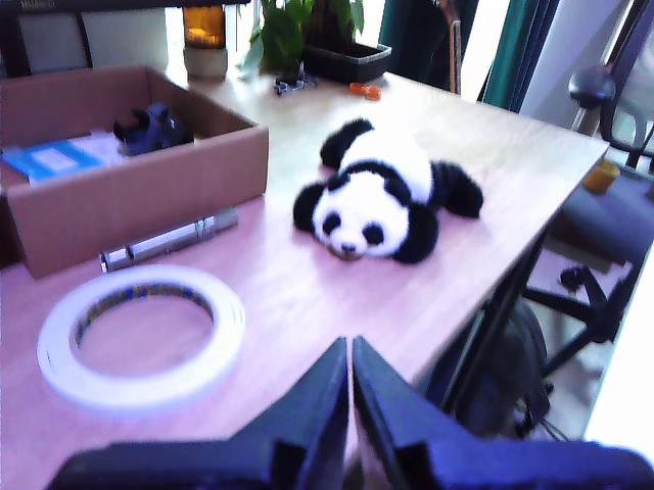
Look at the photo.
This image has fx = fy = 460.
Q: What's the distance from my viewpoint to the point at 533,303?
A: 143.6 centimeters
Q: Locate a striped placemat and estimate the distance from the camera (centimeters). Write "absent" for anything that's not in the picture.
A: absent
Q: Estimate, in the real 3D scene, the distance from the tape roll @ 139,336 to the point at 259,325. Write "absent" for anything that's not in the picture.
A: 7.3 centimeters
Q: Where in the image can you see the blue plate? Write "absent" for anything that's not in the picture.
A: absent
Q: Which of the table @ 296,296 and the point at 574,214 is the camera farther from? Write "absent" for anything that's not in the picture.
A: the point at 574,214
